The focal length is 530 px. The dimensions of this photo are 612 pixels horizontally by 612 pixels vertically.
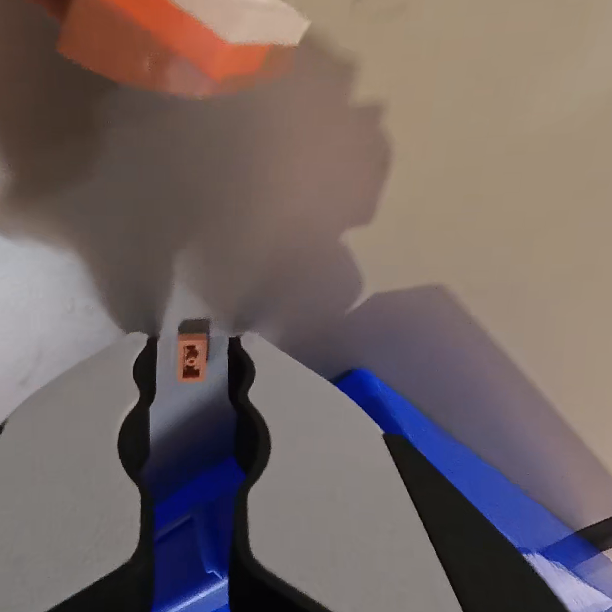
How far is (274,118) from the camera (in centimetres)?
11.4

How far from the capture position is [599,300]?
7.10 inches

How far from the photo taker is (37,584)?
0.058m

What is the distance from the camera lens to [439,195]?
0.139m

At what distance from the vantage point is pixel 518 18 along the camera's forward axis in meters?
0.118

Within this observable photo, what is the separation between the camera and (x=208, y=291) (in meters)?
0.136

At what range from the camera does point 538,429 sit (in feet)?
0.732

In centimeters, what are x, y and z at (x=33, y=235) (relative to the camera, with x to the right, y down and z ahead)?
(-6.1, -1.6, 11.2)

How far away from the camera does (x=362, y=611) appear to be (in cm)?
6.5

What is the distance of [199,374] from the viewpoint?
0.147 m
